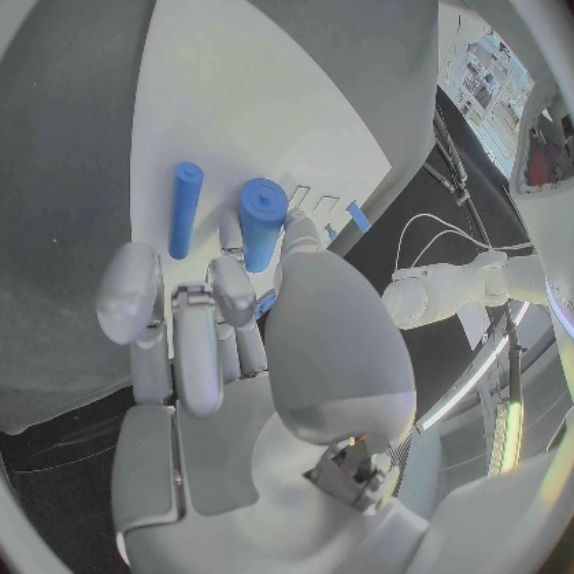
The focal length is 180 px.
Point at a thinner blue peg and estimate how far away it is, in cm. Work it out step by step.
Location: (184, 207)
Edge pixels: (180, 259), (190, 163)
Apparent span = sqrt((190 - 180)^2 + (259 - 163)^2) = 97 px
True span: about 4.8 cm
Depth = focal length * true span / apparent span = 180 * 4.8 / 97 = 8.9 cm
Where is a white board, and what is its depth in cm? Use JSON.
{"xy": [266, 91], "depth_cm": 7.6}
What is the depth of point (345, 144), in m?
0.149
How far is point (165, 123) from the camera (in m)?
0.061
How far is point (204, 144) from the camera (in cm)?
8.0
